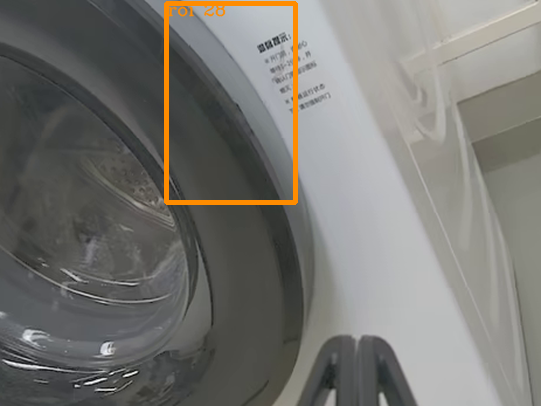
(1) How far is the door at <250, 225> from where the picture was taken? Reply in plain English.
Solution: In camera coordinates, the door at <250, 225> has a depth of 35.1 centimeters.
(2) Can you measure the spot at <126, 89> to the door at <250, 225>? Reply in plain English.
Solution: Between the spot at <126, 89> and the door at <250, 225>, the distance is 10.3 centimeters.
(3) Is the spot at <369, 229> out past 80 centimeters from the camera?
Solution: no
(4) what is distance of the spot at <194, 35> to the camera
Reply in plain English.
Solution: The camera is separated from the spot at <194, 35> by 33.6 centimeters.
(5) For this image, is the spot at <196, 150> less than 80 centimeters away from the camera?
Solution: yes
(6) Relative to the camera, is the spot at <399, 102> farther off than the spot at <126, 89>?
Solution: yes
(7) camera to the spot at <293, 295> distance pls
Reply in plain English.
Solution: The camera depth at the spot at <293, 295> is 36.8 centimeters.
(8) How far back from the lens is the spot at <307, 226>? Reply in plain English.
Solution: The spot at <307, 226> is at a depth of 37.7 centimeters.
